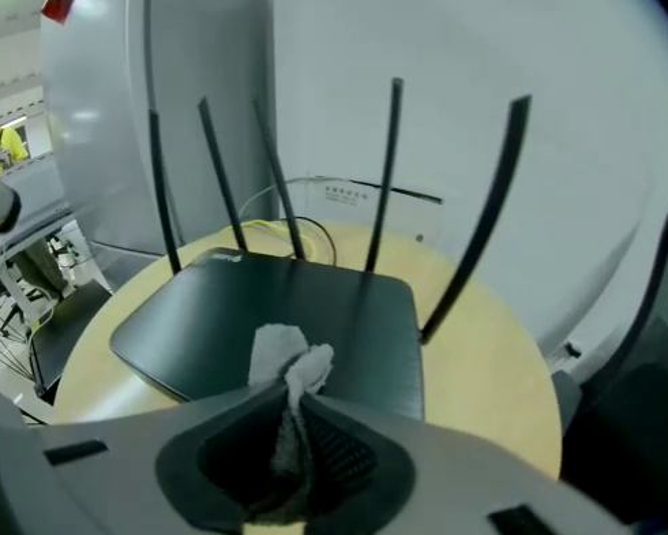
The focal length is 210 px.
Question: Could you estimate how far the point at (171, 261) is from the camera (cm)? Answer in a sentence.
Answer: The camera sees the point at (171, 261) at a depth of 19.1 cm.

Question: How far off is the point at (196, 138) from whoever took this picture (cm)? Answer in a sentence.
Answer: The point at (196, 138) sits 34.6 cm from the camera.

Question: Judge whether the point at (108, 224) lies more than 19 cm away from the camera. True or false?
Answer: True

